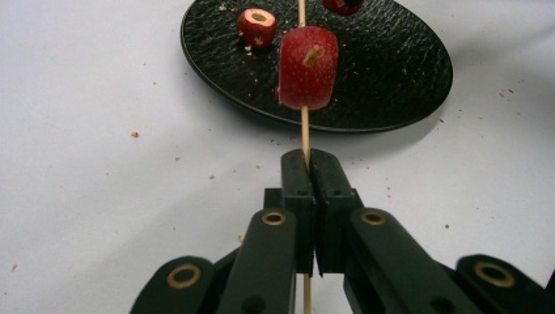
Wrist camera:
distance camera to the spot at pixel (147, 196):
6 inches.
the spot at pixel (490, 98) to the spot at pixel (215, 209) depth separation:
3 inches.
the spot at pixel (30, 76) or the spot at pixel (189, 164) in front:
The spot at pixel (189, 164).
the spot at pixel (541, 237) camera distance:
6 inches.
